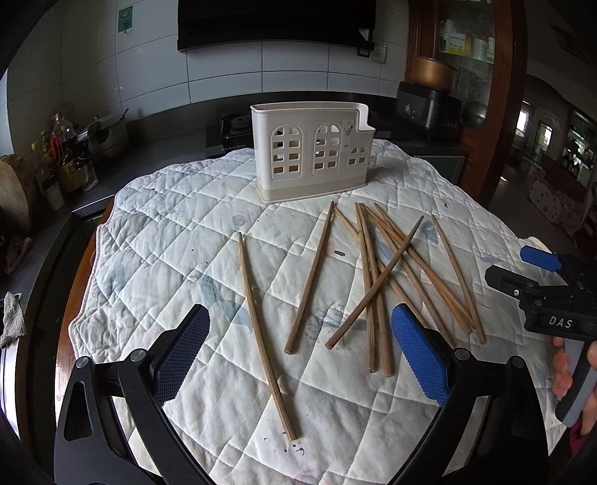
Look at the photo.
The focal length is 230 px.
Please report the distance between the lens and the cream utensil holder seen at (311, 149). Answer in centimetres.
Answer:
Roughly 31.4 centimetres.
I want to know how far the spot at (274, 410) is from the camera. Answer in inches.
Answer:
Roughly 5.6 inches.
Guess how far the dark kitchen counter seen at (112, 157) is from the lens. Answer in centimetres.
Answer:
Roughly 61.6 centimetres.
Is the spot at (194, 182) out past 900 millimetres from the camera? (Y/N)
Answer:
N.
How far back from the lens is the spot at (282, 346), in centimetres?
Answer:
Roughly 18.6 centimetres.
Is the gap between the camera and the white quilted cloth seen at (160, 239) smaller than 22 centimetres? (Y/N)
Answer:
N.
